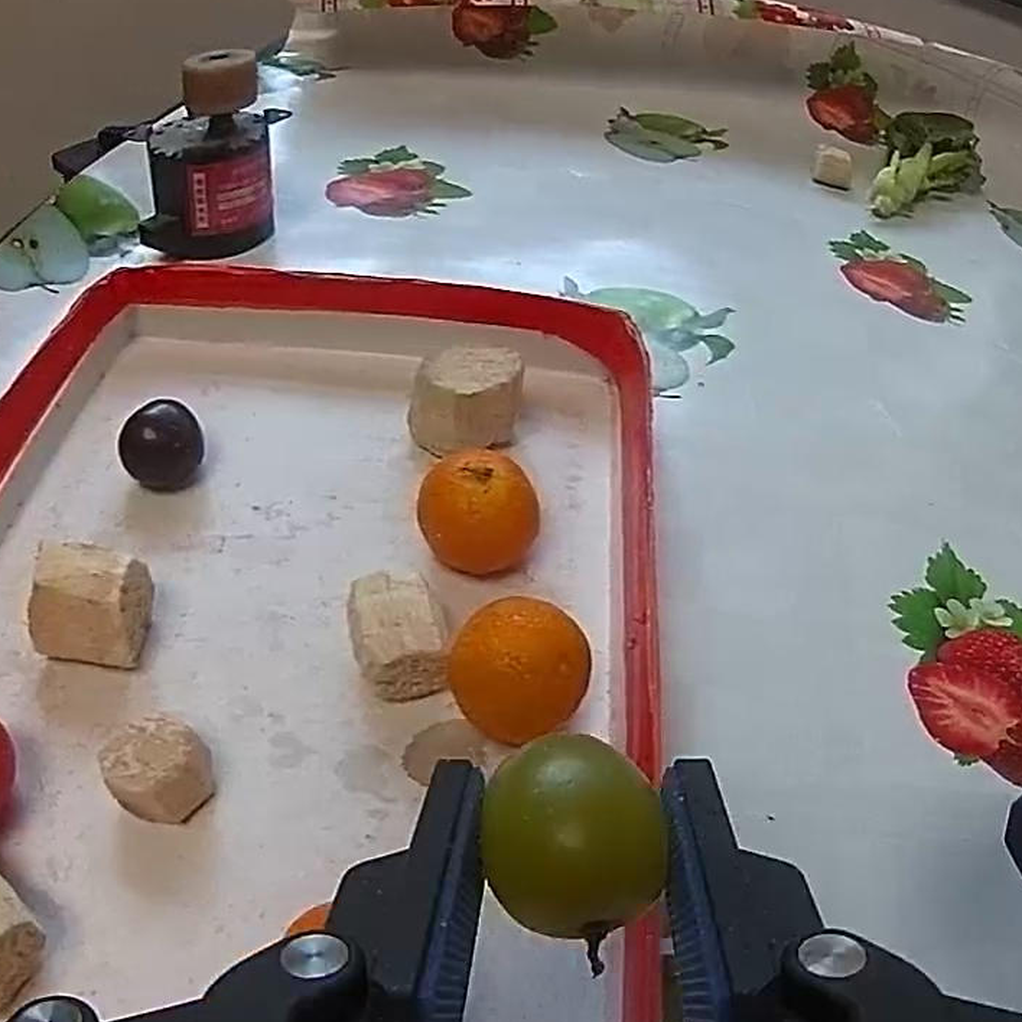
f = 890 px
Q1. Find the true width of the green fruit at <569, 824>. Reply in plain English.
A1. Approximately 2.7 cm.

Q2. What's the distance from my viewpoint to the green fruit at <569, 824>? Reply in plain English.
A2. The green fruit at <569, 824> sits about 10.8 cm away.

